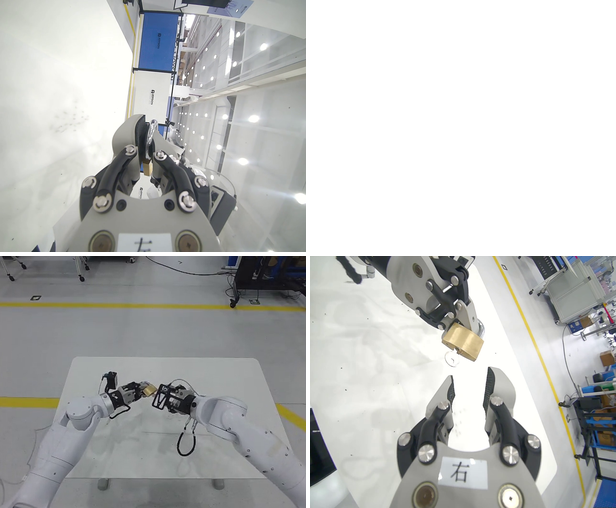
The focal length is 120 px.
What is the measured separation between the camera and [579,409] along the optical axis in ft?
6.063

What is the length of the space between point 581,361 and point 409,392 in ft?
13.762

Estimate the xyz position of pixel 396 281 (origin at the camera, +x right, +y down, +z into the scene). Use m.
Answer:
(-0.076, -0.105, 0.116)

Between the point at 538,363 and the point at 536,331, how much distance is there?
66.5cm

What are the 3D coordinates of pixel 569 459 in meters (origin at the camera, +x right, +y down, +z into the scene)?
(1.737, 1.395, 1.754)

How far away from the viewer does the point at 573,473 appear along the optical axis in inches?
68.30

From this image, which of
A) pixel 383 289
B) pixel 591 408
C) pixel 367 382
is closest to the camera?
pixel 367 382

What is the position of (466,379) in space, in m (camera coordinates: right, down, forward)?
(0.002, 0.011, 0.350)

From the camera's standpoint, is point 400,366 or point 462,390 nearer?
point 400,366

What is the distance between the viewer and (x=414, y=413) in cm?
27.1

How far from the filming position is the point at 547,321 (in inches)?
97.44

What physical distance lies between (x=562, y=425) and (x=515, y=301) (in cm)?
231.4

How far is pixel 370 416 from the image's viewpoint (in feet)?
0.768

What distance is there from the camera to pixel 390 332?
0.283 metres

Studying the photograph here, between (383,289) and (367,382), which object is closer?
(367,382)

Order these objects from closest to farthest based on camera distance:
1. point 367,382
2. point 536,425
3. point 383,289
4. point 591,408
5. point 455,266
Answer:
point 455,266 < point 367,382 < point 383,289 < point 536,425 < point 591,408

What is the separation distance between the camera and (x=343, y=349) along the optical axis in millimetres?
234

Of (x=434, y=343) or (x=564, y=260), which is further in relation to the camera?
(x=564, y=260)

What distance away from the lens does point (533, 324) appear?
213.7cm

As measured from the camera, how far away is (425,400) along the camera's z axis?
0.940 feet

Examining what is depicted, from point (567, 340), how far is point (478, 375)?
11.722 feet

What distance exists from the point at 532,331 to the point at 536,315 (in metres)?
0.557

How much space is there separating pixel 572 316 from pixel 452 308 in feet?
11.901
